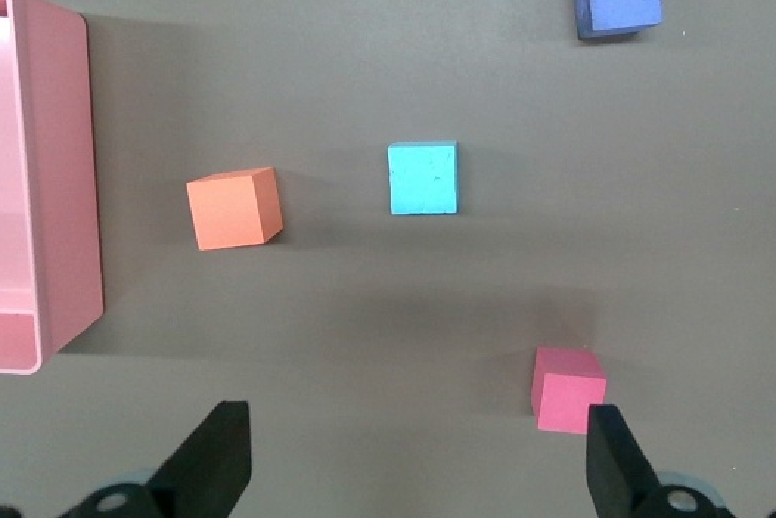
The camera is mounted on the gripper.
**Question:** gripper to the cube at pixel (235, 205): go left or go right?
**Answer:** Left.

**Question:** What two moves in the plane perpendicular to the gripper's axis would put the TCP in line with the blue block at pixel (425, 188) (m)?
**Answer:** Go 0.018 m to the left and 0.044 m up.

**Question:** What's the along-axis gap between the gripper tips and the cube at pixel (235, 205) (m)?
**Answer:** About 0.341 m, forward only.

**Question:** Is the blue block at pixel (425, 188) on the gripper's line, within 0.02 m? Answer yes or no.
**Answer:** No

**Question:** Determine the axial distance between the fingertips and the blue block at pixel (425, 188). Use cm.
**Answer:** About 33.9 cm.

